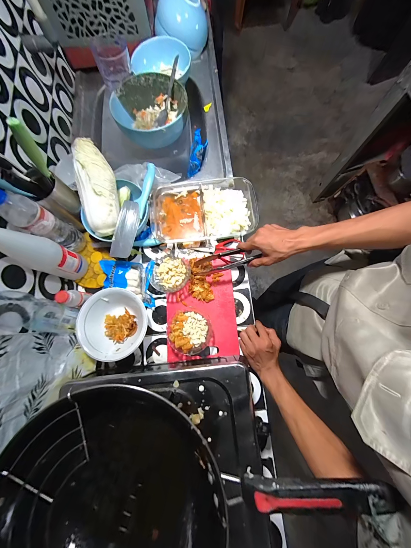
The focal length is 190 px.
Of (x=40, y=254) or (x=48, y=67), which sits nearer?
(x=40, y=254)

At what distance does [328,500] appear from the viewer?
21.3cm

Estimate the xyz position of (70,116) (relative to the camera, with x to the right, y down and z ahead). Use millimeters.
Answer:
(-428, -499, 603)

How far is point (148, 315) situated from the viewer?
1.699 feet

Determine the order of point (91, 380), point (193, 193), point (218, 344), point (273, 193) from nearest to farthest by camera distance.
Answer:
1. point (91, 380)
2. point (218, 344)
3. point (193, 193)
4. point (273, 193)

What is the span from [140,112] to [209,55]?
13.71 inches

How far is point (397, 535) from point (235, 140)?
183.3cm

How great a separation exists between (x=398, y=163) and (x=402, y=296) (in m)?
1.14

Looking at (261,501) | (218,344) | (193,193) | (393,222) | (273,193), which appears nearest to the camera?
(261,501)

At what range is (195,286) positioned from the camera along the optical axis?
513 mm

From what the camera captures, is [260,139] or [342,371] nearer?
[342,371]

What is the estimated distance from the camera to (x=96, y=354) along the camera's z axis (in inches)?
17.86

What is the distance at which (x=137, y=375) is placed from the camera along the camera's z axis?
386 millimetres

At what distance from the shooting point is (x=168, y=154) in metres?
0.57

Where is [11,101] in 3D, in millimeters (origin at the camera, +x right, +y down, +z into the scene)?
(-426, -378, 419)

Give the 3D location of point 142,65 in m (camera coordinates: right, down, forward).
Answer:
(-0.182, -0.599, 0.547)

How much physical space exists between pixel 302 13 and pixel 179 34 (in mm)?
1968

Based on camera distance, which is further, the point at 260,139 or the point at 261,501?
the point at 260,139

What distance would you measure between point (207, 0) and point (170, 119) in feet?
1.69

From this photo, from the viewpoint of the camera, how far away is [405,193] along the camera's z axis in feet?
3.30

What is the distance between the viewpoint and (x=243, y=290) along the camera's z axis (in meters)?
0.52

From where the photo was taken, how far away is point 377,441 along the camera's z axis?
0.19m

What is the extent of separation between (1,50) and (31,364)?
67.5 centimetres
